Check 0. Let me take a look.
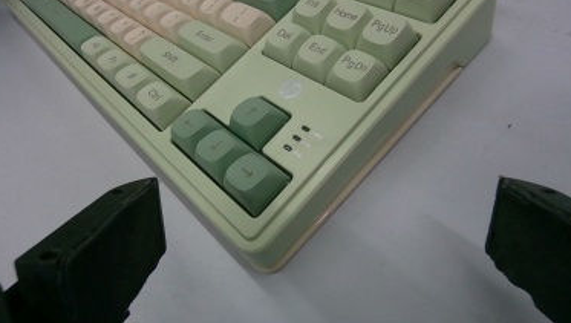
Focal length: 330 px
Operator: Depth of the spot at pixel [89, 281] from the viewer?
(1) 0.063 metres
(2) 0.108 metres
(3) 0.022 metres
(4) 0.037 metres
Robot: (1) 0.063 metres
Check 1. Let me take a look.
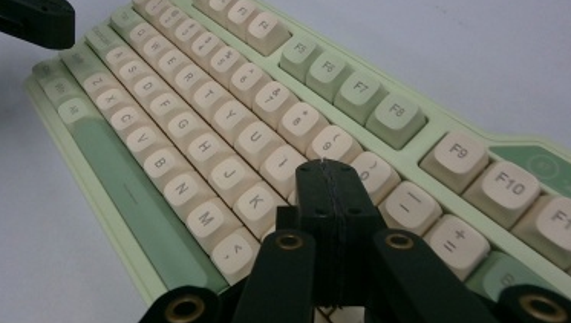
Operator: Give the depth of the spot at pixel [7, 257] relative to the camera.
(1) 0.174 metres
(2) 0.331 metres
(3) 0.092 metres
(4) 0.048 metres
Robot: (1) 0.174 metres
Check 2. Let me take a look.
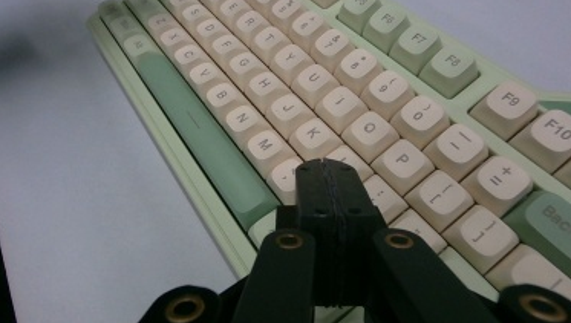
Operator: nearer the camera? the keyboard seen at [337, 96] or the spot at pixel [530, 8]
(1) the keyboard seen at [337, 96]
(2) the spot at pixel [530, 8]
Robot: (1) the keyboard seen at [337, 96]
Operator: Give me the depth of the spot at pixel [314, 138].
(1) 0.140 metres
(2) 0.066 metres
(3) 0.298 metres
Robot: (1) 0.140 metres
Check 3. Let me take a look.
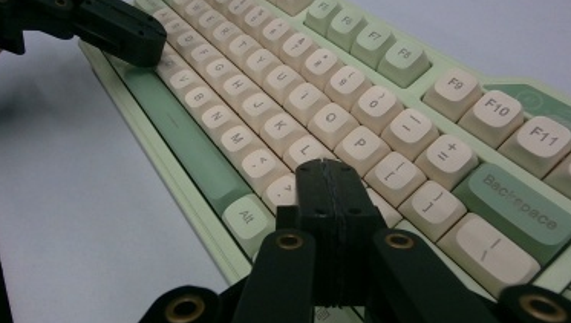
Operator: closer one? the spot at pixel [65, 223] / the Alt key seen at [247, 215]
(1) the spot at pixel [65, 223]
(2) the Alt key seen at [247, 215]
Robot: (2) the Alt key seen at [247, 215]
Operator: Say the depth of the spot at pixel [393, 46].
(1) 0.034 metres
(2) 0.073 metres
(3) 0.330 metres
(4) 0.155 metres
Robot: (4) 0.155 metres
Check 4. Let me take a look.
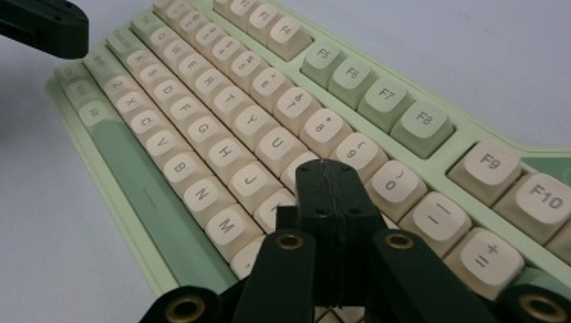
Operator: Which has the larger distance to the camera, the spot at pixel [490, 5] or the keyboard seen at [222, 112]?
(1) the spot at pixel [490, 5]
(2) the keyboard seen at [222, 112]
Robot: (1) the spot at pixel [490, 5]
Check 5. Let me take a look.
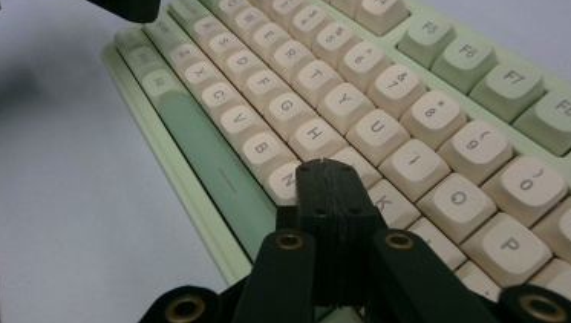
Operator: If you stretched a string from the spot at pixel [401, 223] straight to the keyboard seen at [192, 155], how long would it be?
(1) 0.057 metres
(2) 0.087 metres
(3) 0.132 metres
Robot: (2) 0.087 metres
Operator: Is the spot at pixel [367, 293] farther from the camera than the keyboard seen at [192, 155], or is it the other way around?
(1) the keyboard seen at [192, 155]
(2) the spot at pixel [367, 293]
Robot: (1) the keyboard seen at [192, 155]
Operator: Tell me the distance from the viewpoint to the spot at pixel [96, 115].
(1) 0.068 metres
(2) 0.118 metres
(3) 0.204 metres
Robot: (3) 0.204 metres
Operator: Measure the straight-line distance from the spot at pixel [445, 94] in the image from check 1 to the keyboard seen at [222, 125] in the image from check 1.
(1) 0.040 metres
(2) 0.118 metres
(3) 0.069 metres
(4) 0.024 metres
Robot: (2) 0.118 metres
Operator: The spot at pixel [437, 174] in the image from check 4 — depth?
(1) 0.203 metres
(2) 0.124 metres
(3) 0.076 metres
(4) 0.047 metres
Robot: (2) 0.124 metres
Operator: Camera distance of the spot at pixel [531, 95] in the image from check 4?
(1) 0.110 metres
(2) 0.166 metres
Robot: (2) 0.166 metres
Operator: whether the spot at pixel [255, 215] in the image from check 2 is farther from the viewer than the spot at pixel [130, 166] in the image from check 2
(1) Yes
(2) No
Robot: (2) No
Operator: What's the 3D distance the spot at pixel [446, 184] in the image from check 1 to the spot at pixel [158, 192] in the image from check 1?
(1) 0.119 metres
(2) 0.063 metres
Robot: (1) 0.119 metres
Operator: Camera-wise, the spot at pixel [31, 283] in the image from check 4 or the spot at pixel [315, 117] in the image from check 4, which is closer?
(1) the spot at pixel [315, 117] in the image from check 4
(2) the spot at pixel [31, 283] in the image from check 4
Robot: (1) the spot at pixel [315, 117] in the image from check 4
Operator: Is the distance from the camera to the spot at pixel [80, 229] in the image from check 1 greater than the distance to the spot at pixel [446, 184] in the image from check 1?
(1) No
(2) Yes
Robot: (2) Yes
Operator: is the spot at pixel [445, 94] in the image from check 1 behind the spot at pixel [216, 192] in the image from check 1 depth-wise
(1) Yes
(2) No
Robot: (1) Yes
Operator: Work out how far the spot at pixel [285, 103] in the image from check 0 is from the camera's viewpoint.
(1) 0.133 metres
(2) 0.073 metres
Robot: (1) 0.133 metres
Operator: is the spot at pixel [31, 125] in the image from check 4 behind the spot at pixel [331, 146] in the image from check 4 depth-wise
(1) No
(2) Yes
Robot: (2) Yes
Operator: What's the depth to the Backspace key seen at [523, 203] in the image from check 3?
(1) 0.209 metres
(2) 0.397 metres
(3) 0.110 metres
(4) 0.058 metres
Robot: (3) 0.110 metres
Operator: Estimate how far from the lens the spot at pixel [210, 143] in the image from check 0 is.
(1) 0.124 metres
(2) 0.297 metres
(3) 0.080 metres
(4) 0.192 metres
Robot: (1) 0.124 metres
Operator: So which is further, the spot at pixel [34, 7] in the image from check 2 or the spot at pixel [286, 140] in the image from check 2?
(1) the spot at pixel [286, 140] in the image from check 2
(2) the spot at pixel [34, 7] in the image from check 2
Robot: (2) the spot at pixel [34, 7] in the image from check 2
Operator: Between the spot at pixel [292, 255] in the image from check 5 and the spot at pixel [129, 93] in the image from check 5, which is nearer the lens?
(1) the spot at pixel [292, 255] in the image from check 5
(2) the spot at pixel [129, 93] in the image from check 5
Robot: (1) the spot at pixel [292, 255] in the image from check 5
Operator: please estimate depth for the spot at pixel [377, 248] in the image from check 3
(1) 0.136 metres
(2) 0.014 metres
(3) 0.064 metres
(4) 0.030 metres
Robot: (3) 0.064 metres
